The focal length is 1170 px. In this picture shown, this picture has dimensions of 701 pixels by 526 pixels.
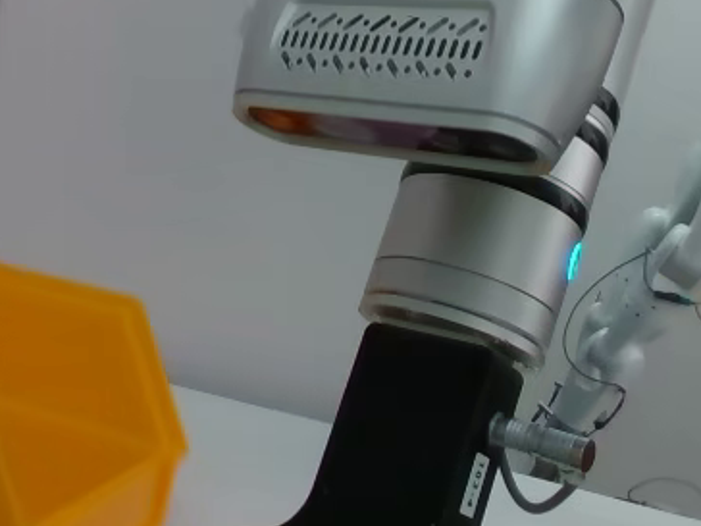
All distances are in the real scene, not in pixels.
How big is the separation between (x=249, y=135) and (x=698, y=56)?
5.267 ft

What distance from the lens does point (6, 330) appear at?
20.60 inches

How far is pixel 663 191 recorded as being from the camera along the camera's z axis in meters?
2.29

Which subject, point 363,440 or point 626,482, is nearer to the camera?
point 363,440

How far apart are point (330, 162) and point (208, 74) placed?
0.11 metres

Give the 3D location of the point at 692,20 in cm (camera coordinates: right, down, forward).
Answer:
(63.2, -45.3, 224.6)

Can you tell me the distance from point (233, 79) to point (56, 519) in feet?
1.59

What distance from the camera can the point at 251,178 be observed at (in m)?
0.85

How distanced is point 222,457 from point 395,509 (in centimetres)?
39.4

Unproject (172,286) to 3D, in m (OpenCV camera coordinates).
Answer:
(-0.132, 0.017, 0.864)

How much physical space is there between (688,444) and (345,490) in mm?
2042

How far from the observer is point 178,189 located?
33.67 inches

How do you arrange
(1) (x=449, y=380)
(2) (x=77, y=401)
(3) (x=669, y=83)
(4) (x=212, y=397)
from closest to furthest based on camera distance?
(1) (x=449, y=380) < (2) (x=77, y=401) < (4) (x=212, y=397) < (3) (x=669, y=83)

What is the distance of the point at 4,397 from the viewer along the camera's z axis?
525 mm

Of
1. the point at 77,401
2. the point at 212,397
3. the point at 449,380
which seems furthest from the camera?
the point at 212,397

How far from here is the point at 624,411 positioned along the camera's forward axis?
89.46 inches

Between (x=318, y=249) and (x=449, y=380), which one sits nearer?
(x=449, y=380)

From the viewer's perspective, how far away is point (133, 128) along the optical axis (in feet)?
2.80

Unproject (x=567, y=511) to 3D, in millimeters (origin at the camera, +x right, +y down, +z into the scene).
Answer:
(132, 152, 739)

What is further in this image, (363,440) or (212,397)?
(212,397)

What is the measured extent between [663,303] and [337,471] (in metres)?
1.66

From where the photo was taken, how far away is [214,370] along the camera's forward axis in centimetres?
86.6

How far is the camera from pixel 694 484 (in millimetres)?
2260
